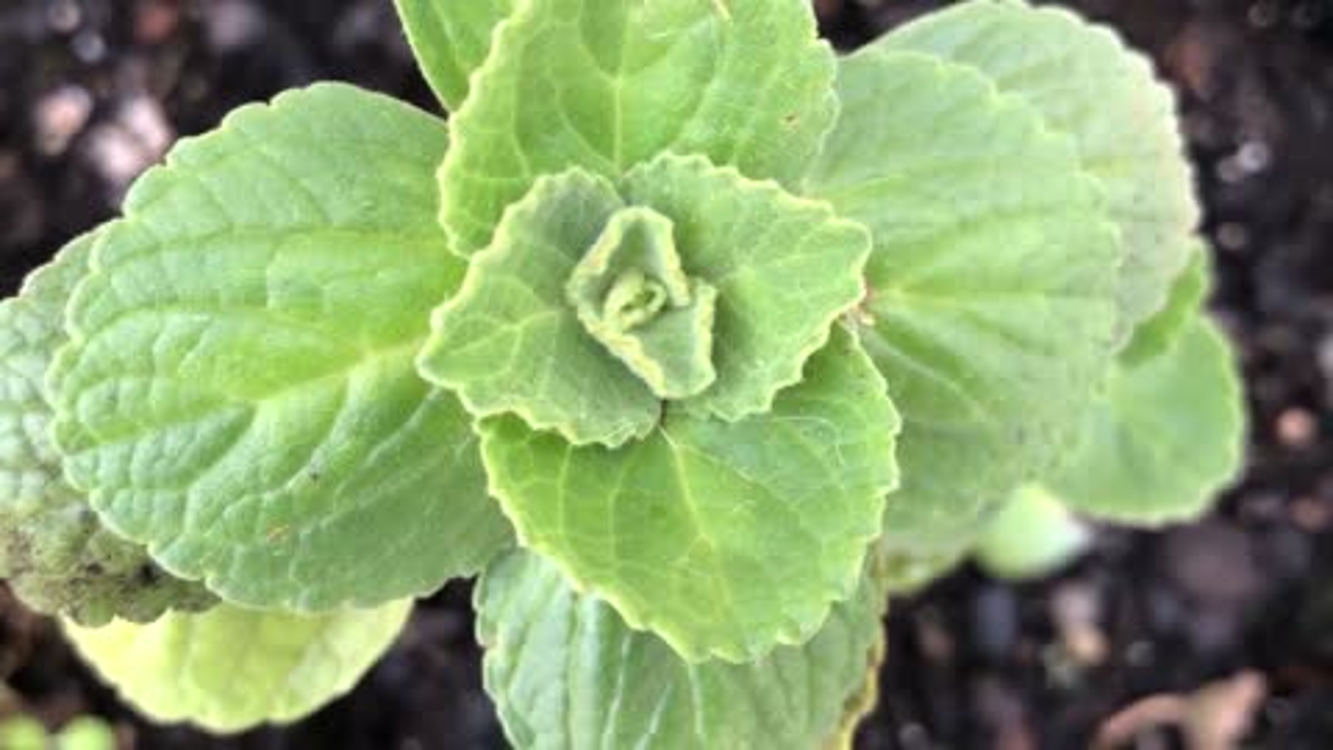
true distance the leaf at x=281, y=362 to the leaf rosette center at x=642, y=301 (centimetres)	4.2
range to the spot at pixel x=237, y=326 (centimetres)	32.2
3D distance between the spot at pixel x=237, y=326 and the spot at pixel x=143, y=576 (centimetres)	3.8
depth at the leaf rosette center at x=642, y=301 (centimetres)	32.7
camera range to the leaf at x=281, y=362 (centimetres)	32.4
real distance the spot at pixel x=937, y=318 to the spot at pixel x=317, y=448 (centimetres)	8.4
